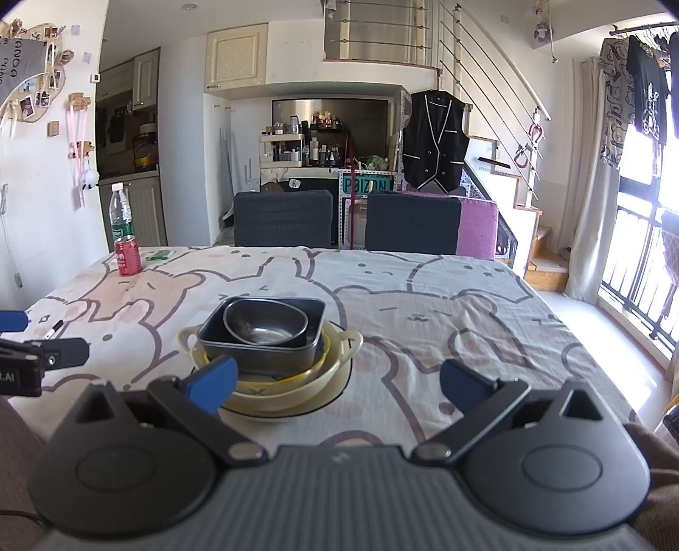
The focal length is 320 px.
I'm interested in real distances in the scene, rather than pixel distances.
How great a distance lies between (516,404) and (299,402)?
10.46 inches

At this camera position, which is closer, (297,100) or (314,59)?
(314,59)

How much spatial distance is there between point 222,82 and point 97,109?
176.9 cm

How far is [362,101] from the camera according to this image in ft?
7.52

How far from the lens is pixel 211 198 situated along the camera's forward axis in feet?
7.69

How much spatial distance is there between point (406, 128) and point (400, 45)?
882 millimetres

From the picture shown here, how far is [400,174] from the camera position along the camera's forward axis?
2.11 m

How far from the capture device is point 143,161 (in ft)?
7.11

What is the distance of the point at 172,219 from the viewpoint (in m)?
2.34

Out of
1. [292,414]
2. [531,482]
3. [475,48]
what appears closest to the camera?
[531,482]

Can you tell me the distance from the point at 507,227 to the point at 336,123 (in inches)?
60.47

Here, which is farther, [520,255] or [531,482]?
[520,255]

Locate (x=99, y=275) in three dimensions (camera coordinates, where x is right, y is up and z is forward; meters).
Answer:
(-0.648, 0.035, 0.672)

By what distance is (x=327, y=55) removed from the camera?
5.858ft

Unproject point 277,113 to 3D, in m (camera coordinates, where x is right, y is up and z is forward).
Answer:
(-0.522, 1.481, 2.346)

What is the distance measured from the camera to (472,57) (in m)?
1.67

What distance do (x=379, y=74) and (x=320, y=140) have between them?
0.69 m

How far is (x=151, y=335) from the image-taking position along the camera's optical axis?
46.1 cm

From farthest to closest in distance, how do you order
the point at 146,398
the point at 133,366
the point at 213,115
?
the point at 213,115, the point at 133,366, the point at 146,398

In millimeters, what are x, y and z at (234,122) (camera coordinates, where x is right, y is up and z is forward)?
(-943, 1489, 2447)

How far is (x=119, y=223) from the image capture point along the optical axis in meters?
0.70

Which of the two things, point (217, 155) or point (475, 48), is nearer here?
point (475, 48)

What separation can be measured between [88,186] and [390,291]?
137.9 cm
